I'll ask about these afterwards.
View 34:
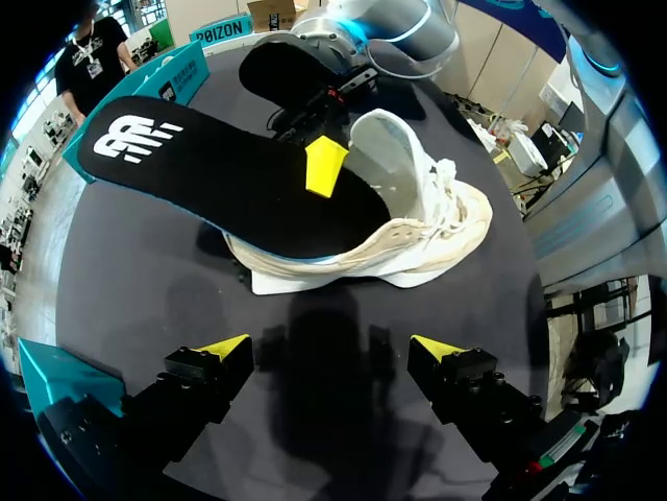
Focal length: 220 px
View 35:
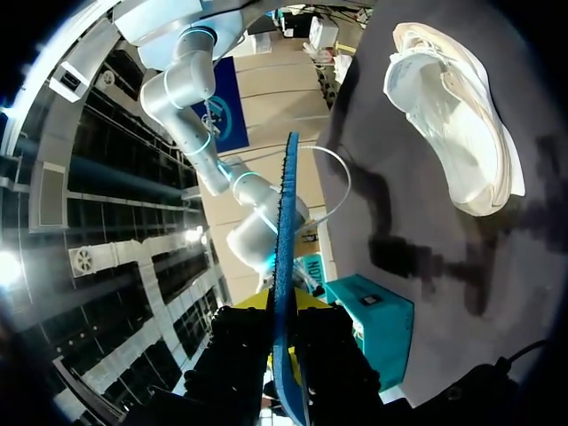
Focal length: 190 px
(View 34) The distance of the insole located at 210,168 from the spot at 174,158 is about 0.9 in.
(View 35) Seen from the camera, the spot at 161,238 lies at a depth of 218.5 in.
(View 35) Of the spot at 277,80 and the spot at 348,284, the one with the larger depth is the spot at 277,80.
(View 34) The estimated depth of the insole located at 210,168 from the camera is 3.9 in.
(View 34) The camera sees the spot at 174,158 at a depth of 3.4 in.
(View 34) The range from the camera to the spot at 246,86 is 5.7 in.
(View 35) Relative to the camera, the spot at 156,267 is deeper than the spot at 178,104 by 184.3 in.
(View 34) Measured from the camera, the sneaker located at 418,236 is 6.4 in away.
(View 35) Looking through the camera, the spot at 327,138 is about 29.6 in away.
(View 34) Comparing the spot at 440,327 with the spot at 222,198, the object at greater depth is the spot at 440,327.
